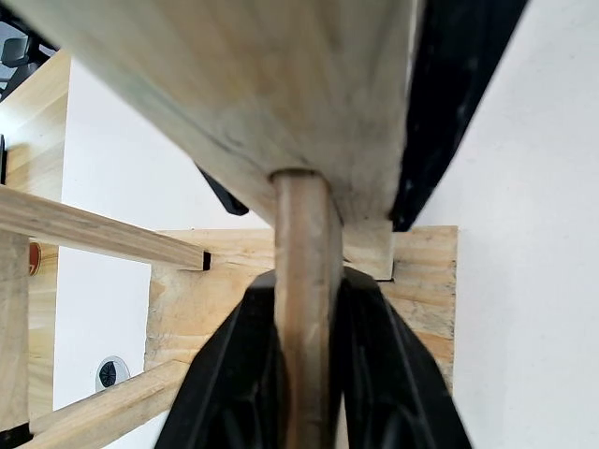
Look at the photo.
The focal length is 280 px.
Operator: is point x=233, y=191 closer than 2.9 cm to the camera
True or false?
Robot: false
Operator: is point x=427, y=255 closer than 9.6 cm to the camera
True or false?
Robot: false
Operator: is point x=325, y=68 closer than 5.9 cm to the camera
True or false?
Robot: true
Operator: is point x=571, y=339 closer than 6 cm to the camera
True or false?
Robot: false
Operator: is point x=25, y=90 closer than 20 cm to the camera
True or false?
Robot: false
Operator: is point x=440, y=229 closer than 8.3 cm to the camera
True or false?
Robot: false
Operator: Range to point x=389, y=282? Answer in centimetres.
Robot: 16.2 cm
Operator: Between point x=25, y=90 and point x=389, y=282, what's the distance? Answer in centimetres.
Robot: 62.1 cm
